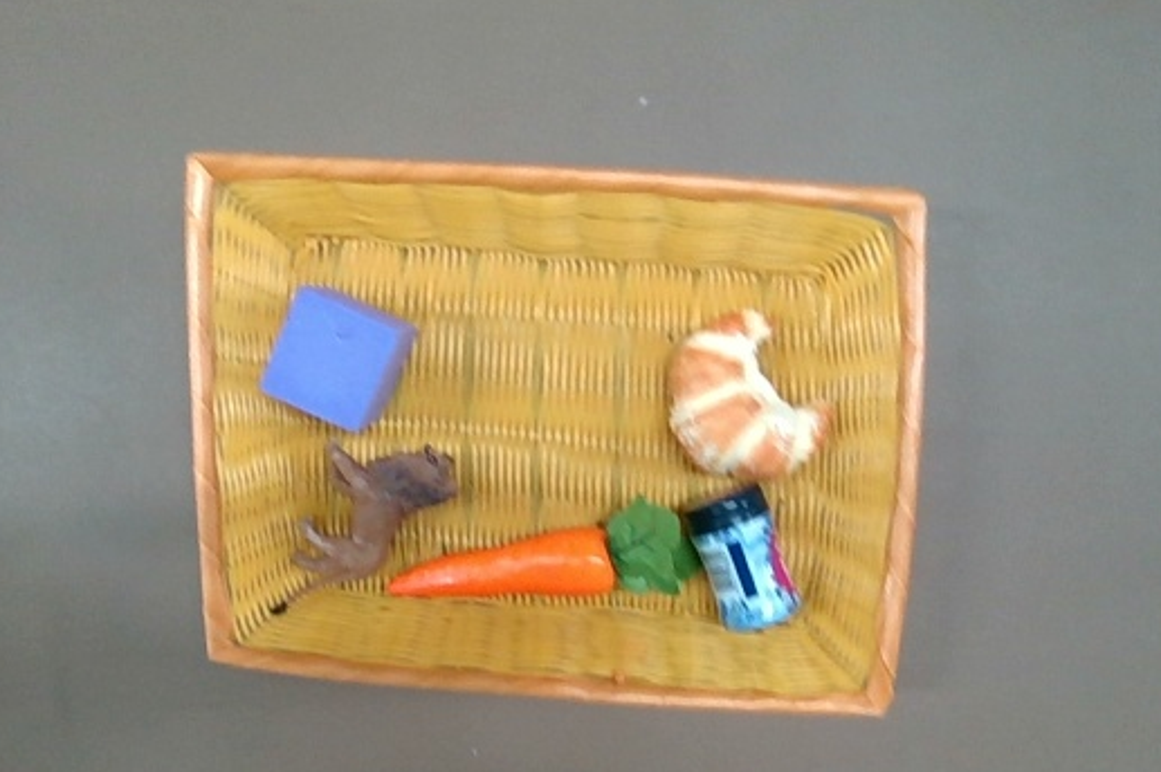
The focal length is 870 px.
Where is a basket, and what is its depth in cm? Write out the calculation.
Pixel: (553, 283)
Opposite edges: (193, 415), (917, 451)
Span in the image = √((917 - 193)² + (451 - 415)²) = 725 px
Real span ≈ 39.4 cm
Distance = focal length × real span / span in the image = 870 × 39.4 / 725 = 47.3 cm
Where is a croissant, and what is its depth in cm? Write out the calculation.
Pixel: (737, 429)
Opposite edges: (689, 336), (790, 473)
Span in the image = √((790 - 689)² + (473 - 336)²) = 170 px
Real span ≈ 9.6 cm
Distance = focal length × real span / span in the image = 870 × 9.6 / 170 = 49.1 cm
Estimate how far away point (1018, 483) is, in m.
0.527
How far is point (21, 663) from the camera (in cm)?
57.1
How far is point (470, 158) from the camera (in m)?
0.518
